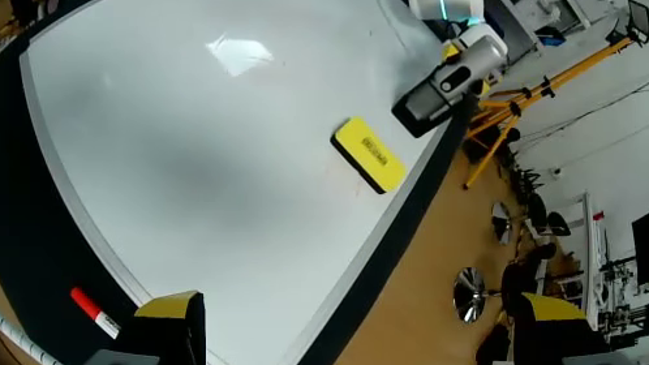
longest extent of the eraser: 11cm
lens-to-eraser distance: 37cm
